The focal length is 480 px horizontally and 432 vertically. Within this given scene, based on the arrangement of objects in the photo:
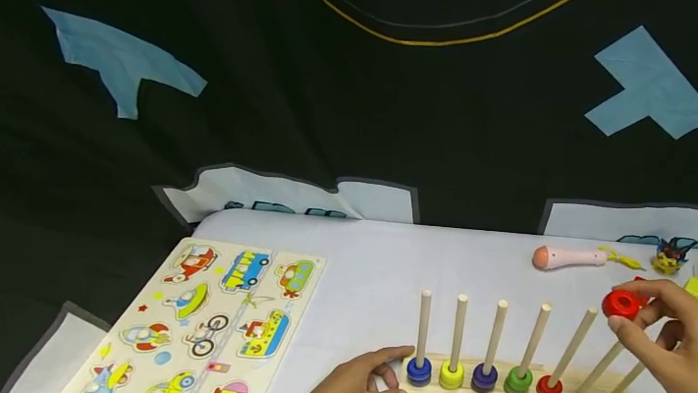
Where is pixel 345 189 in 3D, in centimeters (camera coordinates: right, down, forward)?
(-0.2, -1.1, 75.0)

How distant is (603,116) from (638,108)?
39 mm

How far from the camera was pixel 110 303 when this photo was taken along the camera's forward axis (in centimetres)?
67.4

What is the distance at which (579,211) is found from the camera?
0.679 metres

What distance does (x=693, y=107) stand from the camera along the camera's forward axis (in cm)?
46.2

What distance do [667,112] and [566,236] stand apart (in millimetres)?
295

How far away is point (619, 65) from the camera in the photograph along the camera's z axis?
452 mm

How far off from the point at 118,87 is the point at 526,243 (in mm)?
563

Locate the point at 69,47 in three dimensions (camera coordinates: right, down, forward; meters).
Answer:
(-0.246, -0.149, 0.508)

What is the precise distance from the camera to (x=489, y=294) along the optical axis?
665 millimetres

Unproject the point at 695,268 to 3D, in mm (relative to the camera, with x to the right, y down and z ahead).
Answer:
(512, 119, 618)

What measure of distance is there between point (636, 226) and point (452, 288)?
30.8cm

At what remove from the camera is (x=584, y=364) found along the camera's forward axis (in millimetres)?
538

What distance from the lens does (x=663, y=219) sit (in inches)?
25.26

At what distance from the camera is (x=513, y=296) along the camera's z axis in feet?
2.170

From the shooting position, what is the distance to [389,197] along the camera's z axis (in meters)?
0.731

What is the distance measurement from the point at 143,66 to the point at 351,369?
1.412 feet
